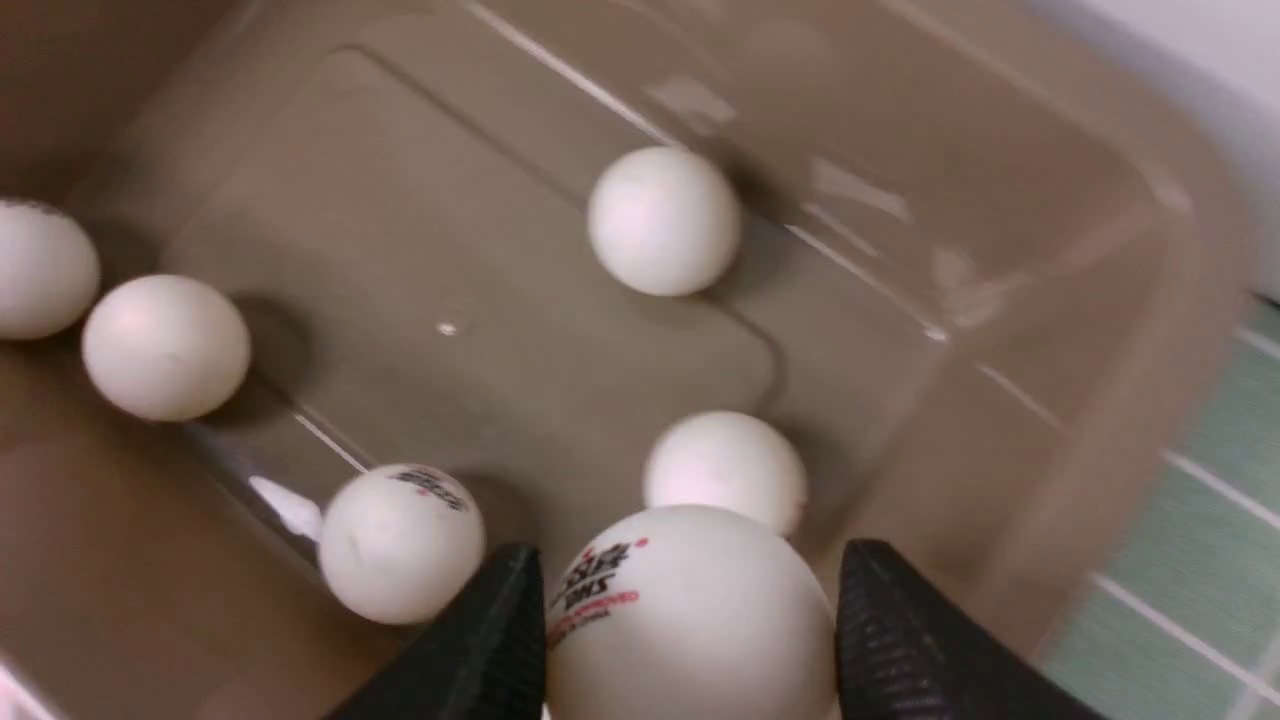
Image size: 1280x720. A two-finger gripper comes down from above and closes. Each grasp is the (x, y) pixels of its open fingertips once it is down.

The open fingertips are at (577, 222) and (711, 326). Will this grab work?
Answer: Yes

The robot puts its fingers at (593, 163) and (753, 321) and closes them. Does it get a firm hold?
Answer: Yes

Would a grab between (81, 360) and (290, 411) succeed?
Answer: Yes

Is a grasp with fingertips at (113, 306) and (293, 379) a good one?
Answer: Yes

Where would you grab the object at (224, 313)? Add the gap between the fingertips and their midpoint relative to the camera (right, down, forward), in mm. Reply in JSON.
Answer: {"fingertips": [[125, 424], [256, 290]], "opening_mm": 54, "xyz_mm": [-138, -6, 268]}

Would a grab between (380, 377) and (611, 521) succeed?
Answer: No

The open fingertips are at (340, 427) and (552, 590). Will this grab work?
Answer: Yes

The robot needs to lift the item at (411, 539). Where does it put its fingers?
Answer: [[371, 436], [461, 659]]

